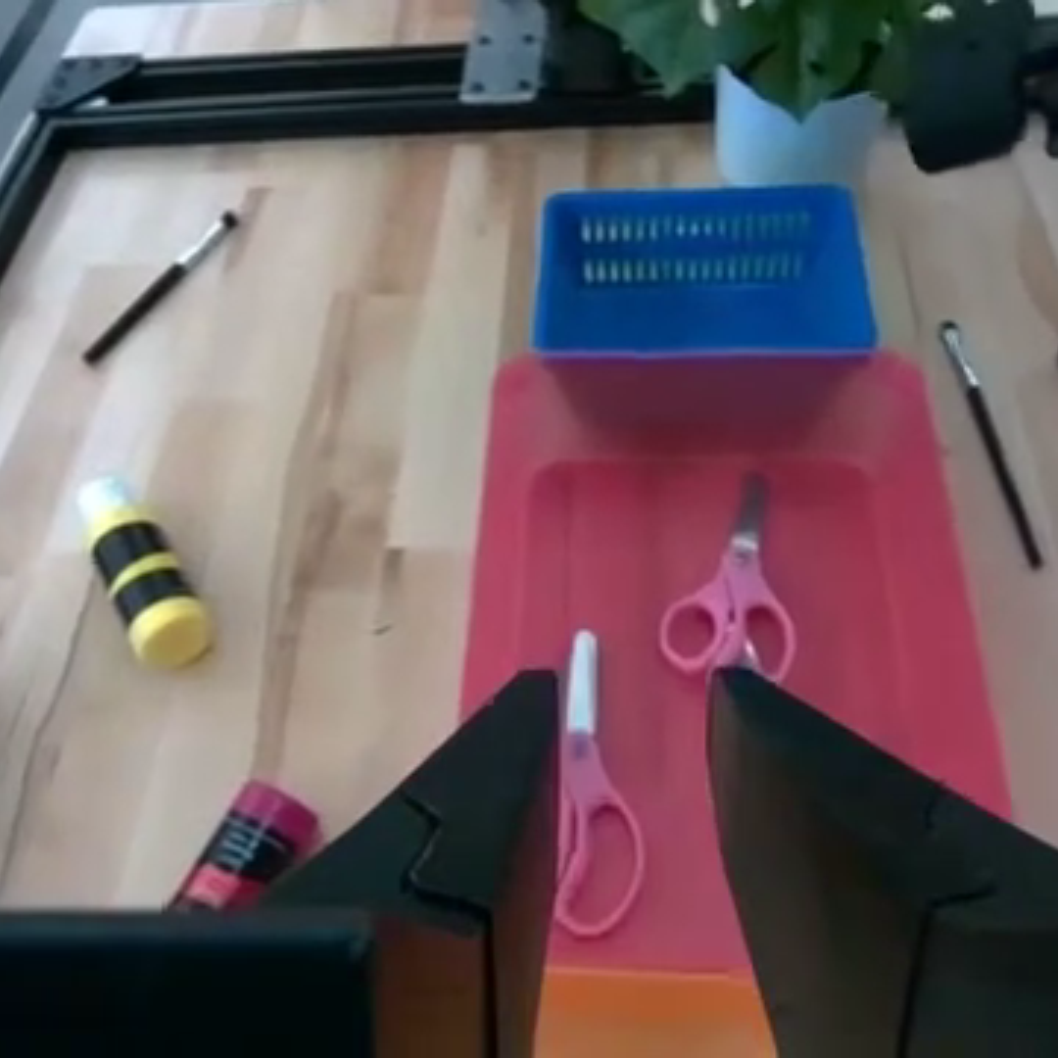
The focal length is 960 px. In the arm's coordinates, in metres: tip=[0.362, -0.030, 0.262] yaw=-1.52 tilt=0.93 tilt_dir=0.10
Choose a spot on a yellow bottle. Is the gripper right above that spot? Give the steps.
Yellow bottle: pixel (166, 618)
Where the gripper would land: (639, 1013)
Error right in the picture ≈ -0.195 m
Error up in the picture ≈ 0.151 m
Picture right, in the arm's axes = (cos(yaw), sin(yaw)) = (cos(-1.52), sin(-1.52)) = (0.051, -0.999)
Picture up, in the arm's axes = (-sin(yaw), cos(yaw)) = (0.999, 0.051)
Move = error right × picture right + error up × picture up = -0.195 × (0.051, -0.999) + 0.151 × (0.999, 0.051) = (0.141, 0.203) m
Target = tip + move = (0.362, -0.030) + (0.141, 0.203) = (0.503, 0.173) m
Distance to move = √(0.141² + 0.203²) = 0.247 m
Lined up (within 0.02 m)? 0.247 ≥ 0.02, so no
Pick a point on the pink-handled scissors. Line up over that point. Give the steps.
Pink-handled scissors: pixel (739, 598)
Where the gripper would land: (639, 1013)
Error right in the picture ≈ 0.051 m
Error up in the picture ≈ 0.161 m
Picture right, in the arm's axes = (cos(yaw), sin(yaw)) = (cos(-1.52), sin(-1.52)) = (0.051, -0.999)
Picture up, in the arm's axes = (-sin(yaw), cos(yaw)) = (0.999, 0.051)
Move = error right × picture right + error up × picture up = 0.051 × (0.051, -0.999) + 0.161 × (0.999, 0.051) = (0.163, -0.043) m
Target = tip + move = (0.362, -0.030) + (0.163, -0.043) = (0.525, -0.073) m
Distance to move = √(0.163² + (-0.043)²) = 0.169 m
Lined up before the move (within 0.02 m)? 0.169 ≥ 0.02, so no
